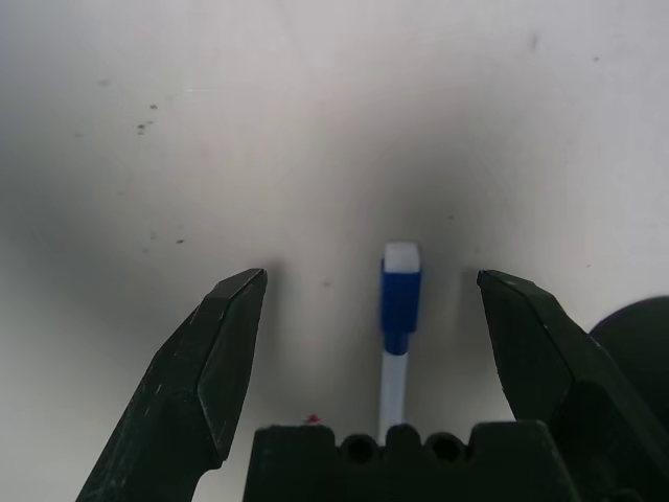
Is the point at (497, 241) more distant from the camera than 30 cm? no
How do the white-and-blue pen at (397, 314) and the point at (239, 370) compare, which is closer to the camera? the point at (239, 370)
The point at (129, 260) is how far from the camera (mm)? 141 mm
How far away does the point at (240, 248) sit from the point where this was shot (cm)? 13.7 cm
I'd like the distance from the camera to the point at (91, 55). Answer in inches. 4.5 in
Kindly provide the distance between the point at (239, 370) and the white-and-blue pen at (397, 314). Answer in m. 0.060 m
